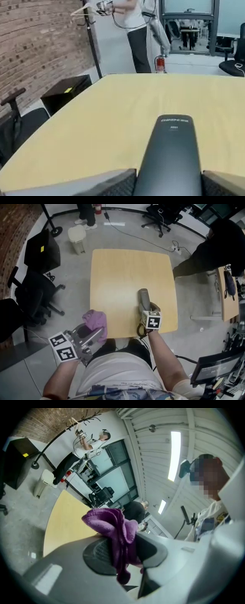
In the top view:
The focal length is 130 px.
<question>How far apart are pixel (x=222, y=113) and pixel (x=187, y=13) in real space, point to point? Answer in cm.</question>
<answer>203.1</answer>
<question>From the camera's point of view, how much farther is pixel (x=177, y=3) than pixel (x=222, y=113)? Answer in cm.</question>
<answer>137.5</answer>
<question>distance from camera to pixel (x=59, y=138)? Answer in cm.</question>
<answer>23.2</answer>
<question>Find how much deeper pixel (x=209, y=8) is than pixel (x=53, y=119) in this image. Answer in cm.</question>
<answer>104.1</answer>
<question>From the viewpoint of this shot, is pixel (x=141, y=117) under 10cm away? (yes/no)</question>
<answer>No.</answer>
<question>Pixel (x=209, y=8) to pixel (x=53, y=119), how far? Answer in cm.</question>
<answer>218.6</answer>
